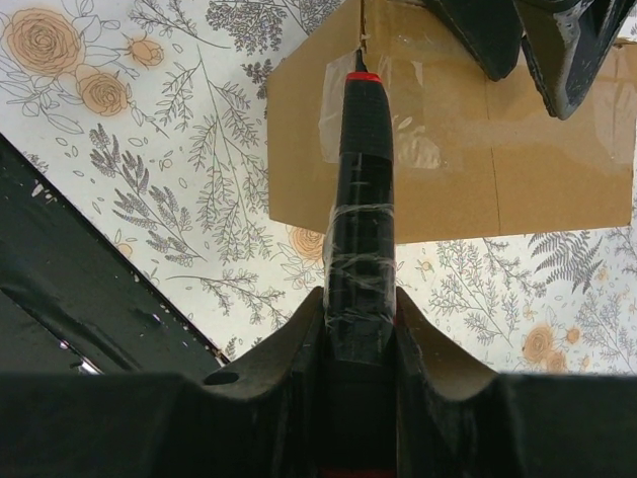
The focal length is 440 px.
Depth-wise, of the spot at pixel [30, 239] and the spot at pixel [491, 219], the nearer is the spot at pixel [491, 219].
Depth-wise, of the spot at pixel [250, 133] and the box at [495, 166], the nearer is the box at [495, 166].
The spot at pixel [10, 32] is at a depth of 28.0 cm.
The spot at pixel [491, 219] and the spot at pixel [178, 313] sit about 23.0 cm from each other.
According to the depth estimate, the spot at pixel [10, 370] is 29.7 cm from the camera.
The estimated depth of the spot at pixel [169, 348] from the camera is 33.0 cm.
